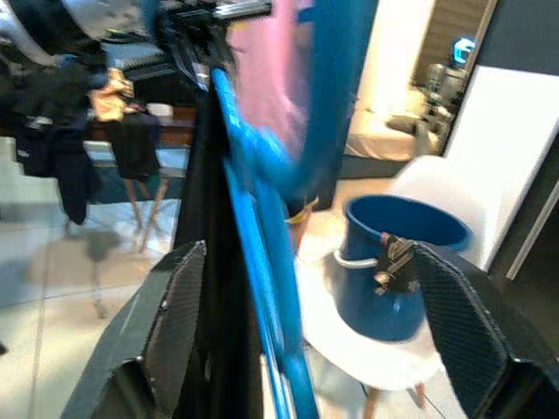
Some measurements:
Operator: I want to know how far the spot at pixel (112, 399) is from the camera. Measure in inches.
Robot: The spot at pixel (112, 399) sits about 2.5 inches away.
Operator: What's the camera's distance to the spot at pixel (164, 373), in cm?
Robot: About 7.4 centimetres from the camera.
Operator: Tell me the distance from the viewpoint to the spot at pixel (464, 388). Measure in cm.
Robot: Close to 7.9 centimetres.
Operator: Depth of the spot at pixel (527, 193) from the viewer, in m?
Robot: Estimated at 0.921 metres.
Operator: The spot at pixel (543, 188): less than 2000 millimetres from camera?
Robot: Yes
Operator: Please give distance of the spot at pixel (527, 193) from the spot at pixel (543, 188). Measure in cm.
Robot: Around 3.6 centimetres.
